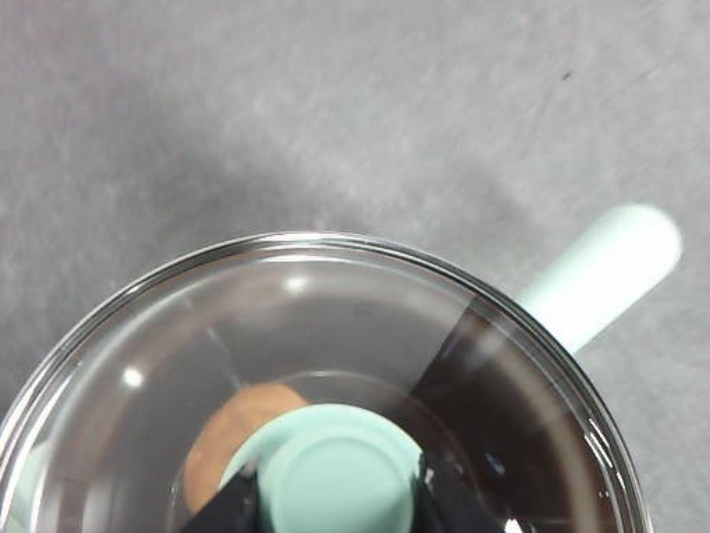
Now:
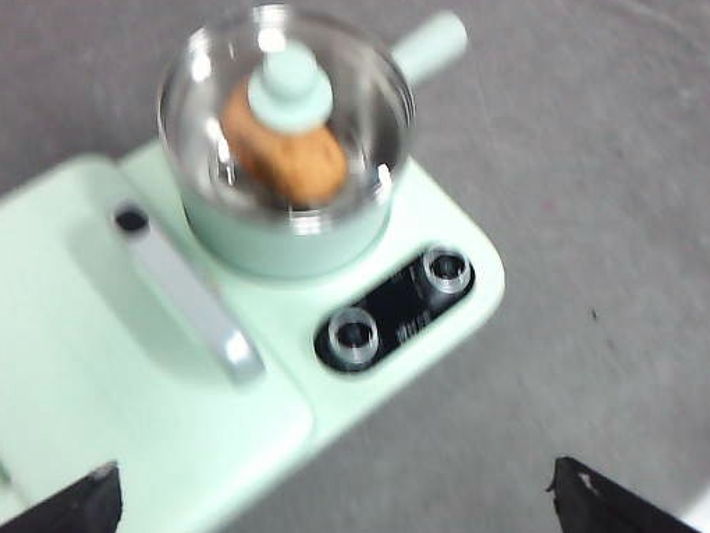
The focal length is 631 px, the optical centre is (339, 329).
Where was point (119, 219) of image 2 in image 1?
out of view
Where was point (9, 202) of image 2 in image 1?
out of view
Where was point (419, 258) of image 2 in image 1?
out of view
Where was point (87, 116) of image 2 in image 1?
out of view
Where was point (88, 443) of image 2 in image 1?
out of view
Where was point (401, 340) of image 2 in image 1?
out of view
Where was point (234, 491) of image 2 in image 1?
out of view
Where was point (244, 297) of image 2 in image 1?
out of view
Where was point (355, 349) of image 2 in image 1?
out of view
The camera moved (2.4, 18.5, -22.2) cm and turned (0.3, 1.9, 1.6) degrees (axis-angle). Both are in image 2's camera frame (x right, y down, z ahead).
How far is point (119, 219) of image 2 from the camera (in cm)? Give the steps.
In image 1: out of view, so can't triangulate
Estimated depth ≈ 37.4 cm
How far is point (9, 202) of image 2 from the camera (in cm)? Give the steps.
In image 1: out of view, so can't triangulate
Estimated depth ≈ 41.6 cm
